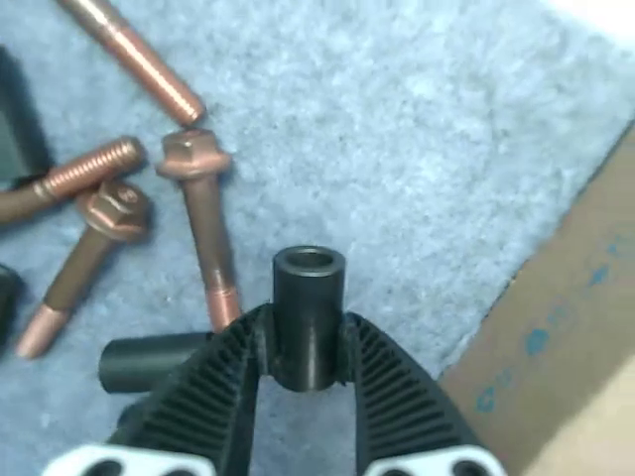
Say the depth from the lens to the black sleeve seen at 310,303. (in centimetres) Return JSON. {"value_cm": 11.2}
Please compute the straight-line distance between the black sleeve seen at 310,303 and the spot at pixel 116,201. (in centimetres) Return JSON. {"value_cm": 6.0}
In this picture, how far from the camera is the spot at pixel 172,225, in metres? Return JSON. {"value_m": 0.138}
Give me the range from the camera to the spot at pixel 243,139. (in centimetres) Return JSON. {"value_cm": 12.8}
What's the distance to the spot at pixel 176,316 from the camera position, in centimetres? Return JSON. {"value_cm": 14.9}
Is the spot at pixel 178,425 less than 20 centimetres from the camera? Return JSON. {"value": true}
